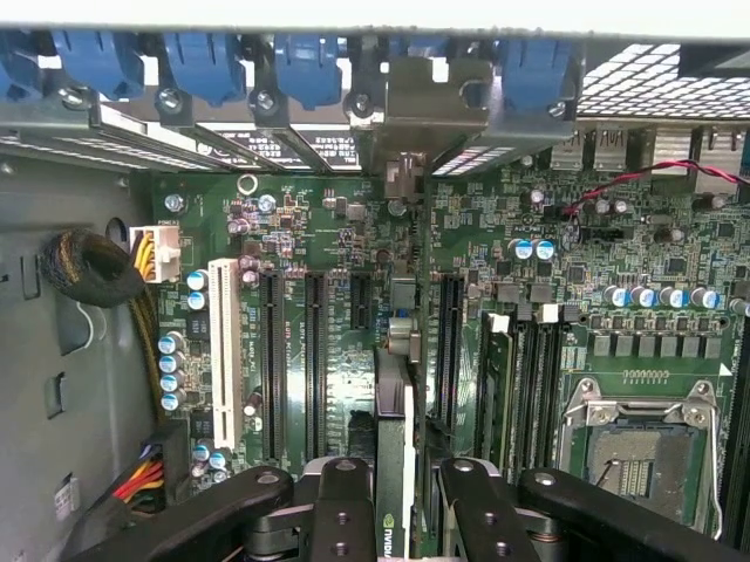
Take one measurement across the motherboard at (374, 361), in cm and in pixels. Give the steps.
Physical size ≈ 27.0 cm
Edge pixels: (164, 368), (740, 351)
Size in pixels = √((740 − 164)² + (368 − 351)²) = 576 px
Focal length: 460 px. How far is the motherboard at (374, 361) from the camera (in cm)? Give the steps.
Distance = focal length × physical size ÷ size in pixels = 460 × 27.0 ÷ 576 = 21.6 cm
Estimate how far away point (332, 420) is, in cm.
22.1
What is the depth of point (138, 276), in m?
0.173
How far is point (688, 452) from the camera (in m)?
0.222
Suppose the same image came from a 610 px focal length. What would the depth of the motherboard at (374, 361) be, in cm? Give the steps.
Distance = focal length × physical size ÷ size in pixels = 610 × 27.0 ÷ 576 = 28.6 cm
